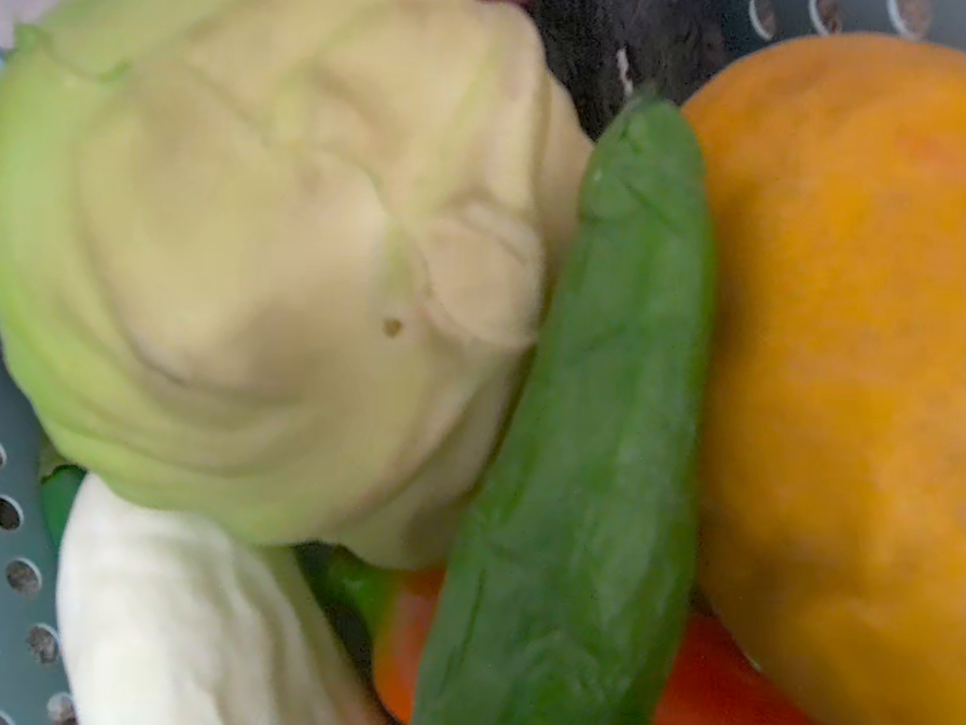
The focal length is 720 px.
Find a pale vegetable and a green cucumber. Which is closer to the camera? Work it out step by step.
Pale vegetable: pixel (214, 678), depth ≈ 11.6 cm
Green cucumber: pixel (559, 624), depth ≈ 7.5 cm
Depths: 7.5 < 11.6
Closer: green cucumber
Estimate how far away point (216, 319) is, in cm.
7.8
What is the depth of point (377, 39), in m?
0.082
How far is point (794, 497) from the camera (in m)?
0.078
